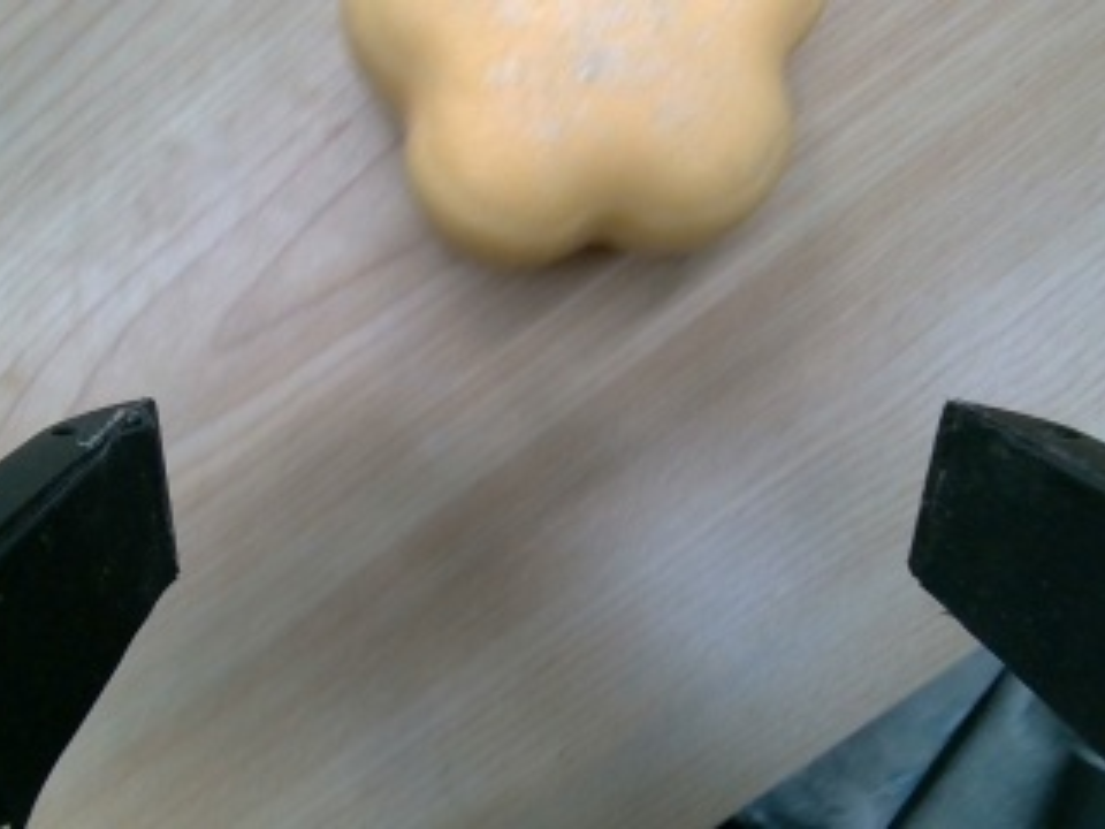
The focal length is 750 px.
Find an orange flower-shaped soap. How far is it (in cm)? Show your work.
Pixel: (599, 112)
Endpoints: (409, 132), (789, 132)
Span in pixels = 789 - 409 = 380 px
Real span ≈ 4.8 cm
Distance from the camera = focal length · real span / span in pixels = 750 · 4.8 / 380 = 9.5 cm
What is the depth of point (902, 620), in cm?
13.4
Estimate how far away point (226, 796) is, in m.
0.141
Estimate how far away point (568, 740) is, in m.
0.138
